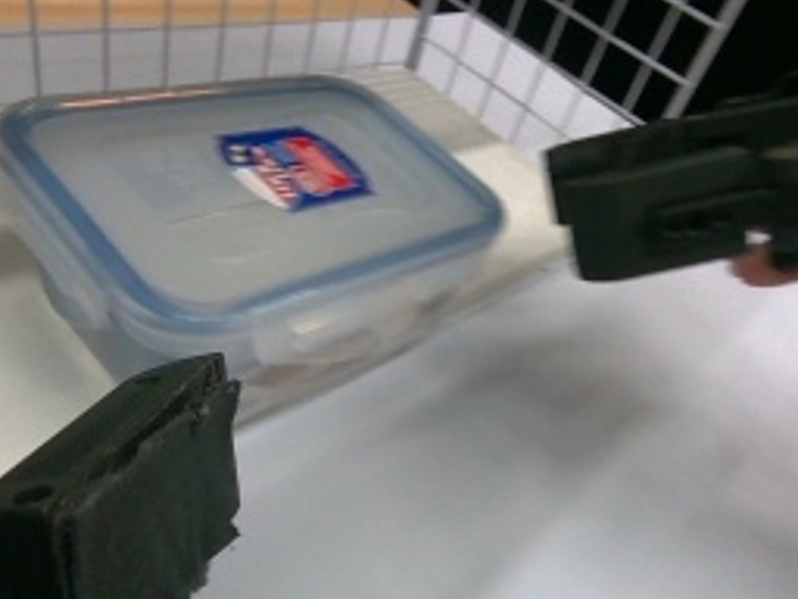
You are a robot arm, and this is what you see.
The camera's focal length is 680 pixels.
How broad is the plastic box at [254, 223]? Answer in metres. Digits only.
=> 0.125
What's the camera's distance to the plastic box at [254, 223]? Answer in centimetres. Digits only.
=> 17.1
